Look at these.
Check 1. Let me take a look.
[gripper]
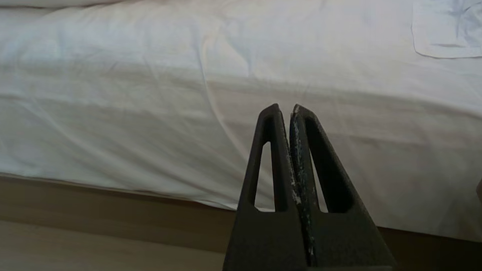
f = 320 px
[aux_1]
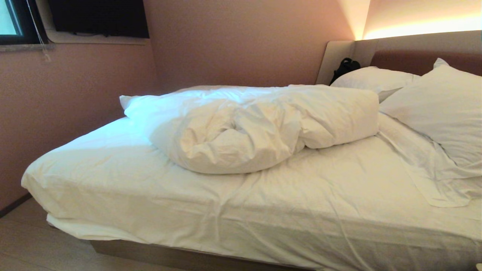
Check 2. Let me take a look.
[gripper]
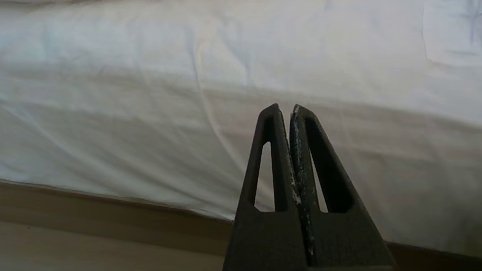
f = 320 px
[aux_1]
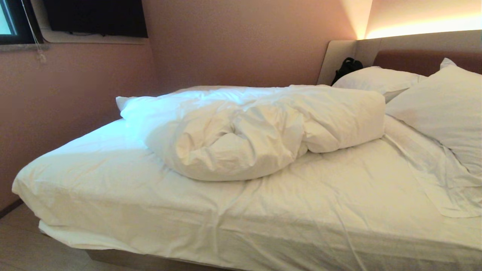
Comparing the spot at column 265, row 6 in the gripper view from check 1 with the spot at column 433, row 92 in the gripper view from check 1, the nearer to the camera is the spot at column 433, row 92 in the gripper view from check 1.
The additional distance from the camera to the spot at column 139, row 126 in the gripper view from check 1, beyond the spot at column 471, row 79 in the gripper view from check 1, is 10.9cm.
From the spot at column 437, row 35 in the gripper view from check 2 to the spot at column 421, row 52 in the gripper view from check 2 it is 5.4cm.
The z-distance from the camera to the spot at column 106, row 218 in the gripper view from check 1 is 82.1cm.
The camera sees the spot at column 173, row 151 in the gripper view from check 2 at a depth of 45.4cm.
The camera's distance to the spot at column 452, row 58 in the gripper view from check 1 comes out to 39.6cm.
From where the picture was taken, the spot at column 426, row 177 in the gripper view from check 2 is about 38.0cm away.
